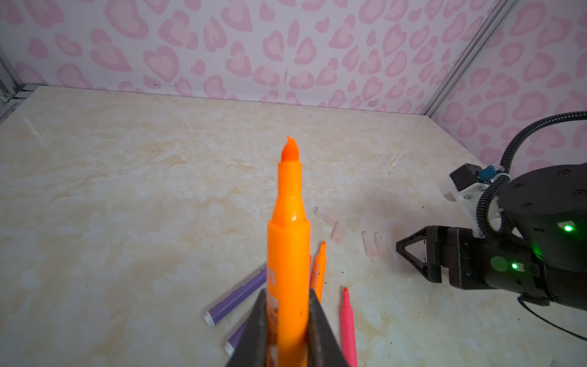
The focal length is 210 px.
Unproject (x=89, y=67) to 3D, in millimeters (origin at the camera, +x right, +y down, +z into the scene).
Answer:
(-432, -239, 451)

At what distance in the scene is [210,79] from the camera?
532 mm

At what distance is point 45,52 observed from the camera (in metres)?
0.42

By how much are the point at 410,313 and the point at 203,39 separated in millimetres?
627

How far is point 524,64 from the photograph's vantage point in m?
0.57

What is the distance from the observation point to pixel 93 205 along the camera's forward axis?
28.3 cm

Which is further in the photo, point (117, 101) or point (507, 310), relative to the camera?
point (117, 101)

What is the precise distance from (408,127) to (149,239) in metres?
0.75

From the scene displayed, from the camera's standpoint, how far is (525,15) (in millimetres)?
565

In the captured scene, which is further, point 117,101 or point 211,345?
point 117,101

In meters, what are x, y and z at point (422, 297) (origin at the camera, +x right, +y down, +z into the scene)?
(0.200, 0.156, 0.300)

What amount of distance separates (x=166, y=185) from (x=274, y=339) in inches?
12.91

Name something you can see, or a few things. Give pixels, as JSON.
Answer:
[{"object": "orange pen", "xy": [288, 206]}]

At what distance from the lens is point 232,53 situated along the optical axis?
50.8 centimetres

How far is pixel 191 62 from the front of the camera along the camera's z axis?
0.50 meters

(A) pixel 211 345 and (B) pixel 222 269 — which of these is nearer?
(A) pixel 211 345

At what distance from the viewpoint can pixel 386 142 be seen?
1.894 feet

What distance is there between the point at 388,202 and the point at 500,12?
66.6cm
